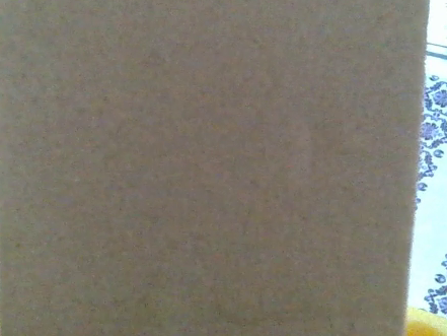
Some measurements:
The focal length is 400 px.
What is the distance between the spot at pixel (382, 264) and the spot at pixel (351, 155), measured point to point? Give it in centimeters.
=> 1.5 cm
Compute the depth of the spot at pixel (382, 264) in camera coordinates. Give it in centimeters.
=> 5.3 cm
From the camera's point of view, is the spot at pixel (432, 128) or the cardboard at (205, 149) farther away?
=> the spot at pixel (432, 128)
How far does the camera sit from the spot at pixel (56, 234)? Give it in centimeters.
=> 4.9 cm
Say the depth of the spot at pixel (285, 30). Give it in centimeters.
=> 4.9 cm
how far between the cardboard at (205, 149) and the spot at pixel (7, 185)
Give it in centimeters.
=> 2.5 cm
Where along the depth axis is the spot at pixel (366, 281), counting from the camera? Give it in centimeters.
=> 5.3 cm
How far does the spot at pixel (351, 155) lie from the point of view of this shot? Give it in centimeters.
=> 5.2 cm
